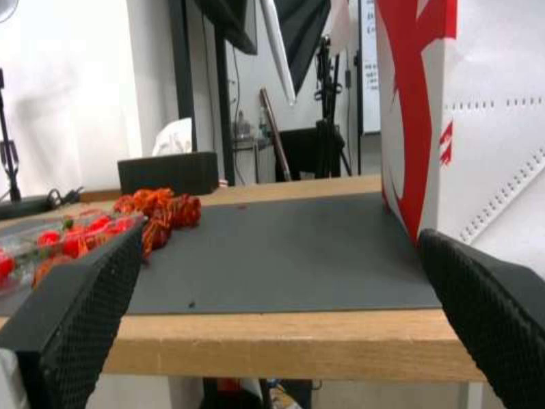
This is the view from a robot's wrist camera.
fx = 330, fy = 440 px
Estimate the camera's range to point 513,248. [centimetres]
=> About 23.2 cm.
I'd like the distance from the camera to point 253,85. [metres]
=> Somewhere near 2.841 m.
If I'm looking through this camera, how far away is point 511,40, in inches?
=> 8.7 in.
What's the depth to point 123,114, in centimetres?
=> It's about 86.2 cm away.
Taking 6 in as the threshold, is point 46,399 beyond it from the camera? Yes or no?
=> no
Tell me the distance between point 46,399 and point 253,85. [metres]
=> 2.889 m or so.
